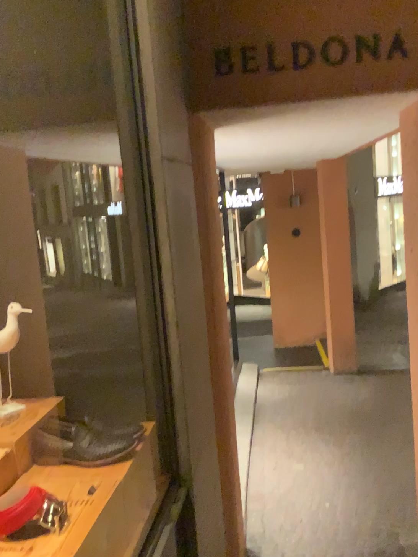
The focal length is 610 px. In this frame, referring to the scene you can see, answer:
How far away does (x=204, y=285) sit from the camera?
2.31 m

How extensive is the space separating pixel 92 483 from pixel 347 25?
1.74m

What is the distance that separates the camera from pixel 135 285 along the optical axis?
183 centimetres

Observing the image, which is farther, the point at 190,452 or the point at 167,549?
the point at 190,452

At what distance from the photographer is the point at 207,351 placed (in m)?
2.24

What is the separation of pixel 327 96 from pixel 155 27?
2.49 ft

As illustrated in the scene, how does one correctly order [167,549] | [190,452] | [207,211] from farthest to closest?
[207,211], [190,452], [167,549]

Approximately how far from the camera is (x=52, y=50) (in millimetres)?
1767

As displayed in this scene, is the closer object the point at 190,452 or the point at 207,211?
the point at 190,452

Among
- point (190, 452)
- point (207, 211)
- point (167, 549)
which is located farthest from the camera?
point (207, 211)

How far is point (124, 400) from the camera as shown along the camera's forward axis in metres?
1.90

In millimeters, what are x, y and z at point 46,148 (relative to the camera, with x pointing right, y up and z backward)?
(-480, 386, -1818)

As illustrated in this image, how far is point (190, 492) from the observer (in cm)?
199

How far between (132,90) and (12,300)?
734mm

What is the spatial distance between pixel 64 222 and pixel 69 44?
20.2 inches

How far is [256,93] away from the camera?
2.25 m

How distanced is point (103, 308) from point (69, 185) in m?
0.38

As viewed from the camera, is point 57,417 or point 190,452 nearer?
point 57,417

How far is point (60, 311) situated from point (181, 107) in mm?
839

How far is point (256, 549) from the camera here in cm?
313

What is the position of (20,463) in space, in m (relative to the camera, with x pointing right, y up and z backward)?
(-0.48, -0.47, -1.57)

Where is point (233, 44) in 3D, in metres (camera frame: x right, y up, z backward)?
(0.09, 0.85, -2.21)

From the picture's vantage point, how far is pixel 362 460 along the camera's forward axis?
4.28m
